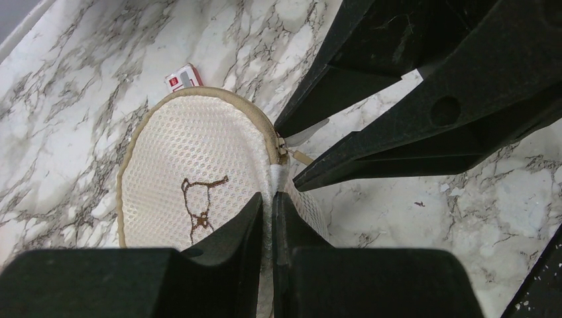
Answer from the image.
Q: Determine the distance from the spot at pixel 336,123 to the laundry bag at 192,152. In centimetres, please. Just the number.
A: 16.1
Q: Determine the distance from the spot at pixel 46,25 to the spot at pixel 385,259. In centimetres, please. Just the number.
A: 61.4
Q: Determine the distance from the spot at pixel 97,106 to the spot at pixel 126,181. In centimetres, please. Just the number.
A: 22.8
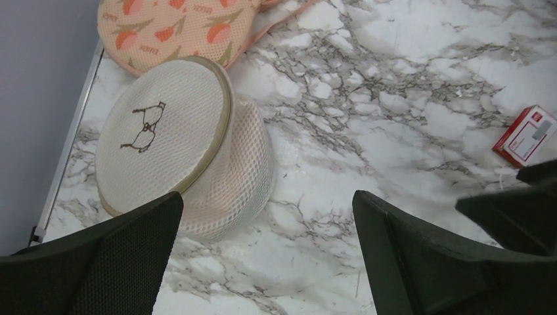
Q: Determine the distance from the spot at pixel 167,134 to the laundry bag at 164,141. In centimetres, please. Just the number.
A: 0.7
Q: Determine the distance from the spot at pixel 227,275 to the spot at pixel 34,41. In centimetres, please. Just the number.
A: 35.1
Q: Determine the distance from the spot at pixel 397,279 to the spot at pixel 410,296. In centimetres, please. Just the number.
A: 0.9
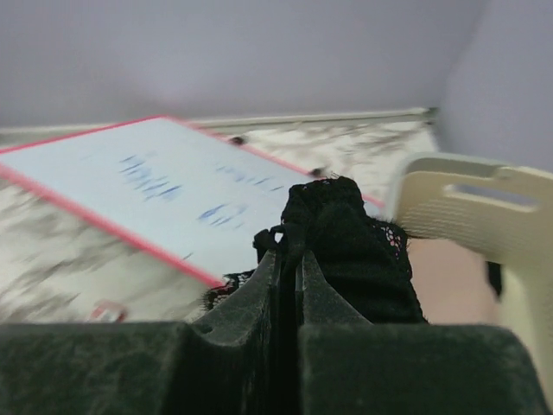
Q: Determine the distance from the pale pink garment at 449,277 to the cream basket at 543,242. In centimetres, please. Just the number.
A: 13.9
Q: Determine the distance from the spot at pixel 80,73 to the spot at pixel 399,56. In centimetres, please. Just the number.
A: 52.3
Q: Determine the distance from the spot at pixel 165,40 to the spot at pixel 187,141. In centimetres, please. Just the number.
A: 15.3
